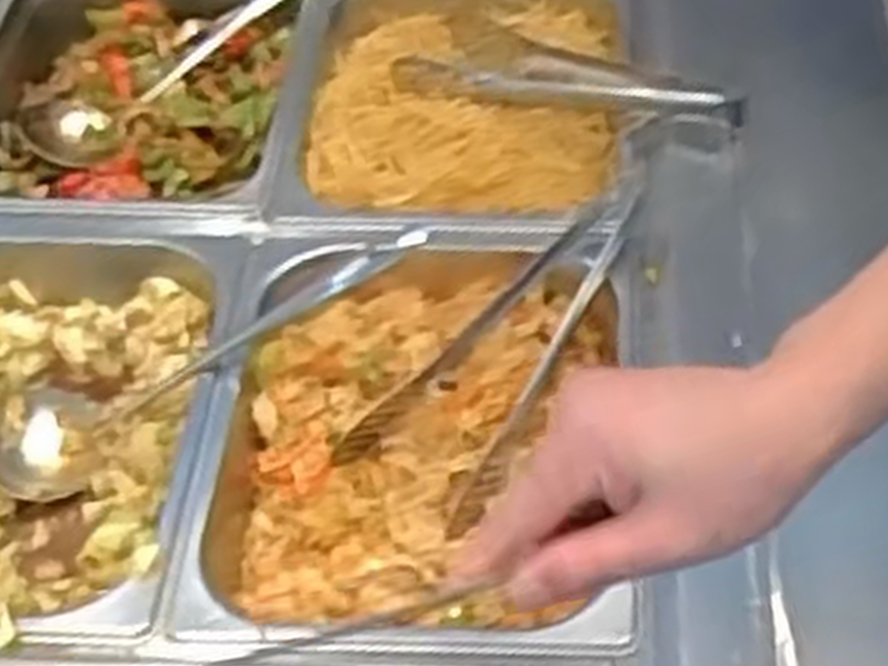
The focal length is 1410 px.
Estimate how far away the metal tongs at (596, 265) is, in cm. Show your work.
Edges: (644, 152), (340, 464)
True size ≈ 27.2 cm
Size in the image = sqrt((644 - 340)^2 + (464 - 152)^2) = 436 px
Depth = focal length * true size / size in the image = 1410 * 27.2 / 436 = 88.0 cm
